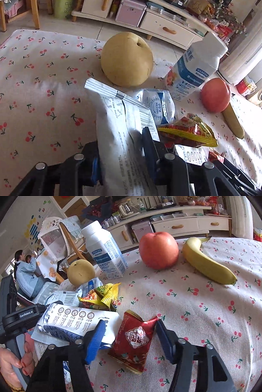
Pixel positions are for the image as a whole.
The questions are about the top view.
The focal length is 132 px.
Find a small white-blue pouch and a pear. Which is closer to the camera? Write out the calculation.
Small white-blue pouch: pixel (159, 104), depth ≈ 18.8 cm
Pear: pixel (126, 59), depth ≈ 16.4 cm
Comparison: 16.4 < 18.8
Closer to the camera: pear
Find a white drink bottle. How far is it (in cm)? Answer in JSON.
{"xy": [193, 70], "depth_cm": 17.6}
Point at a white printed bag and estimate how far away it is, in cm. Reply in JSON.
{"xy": [124, 162], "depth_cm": 8.6}
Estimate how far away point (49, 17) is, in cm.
100.6
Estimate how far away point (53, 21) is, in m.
0.985
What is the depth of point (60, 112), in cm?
15.7
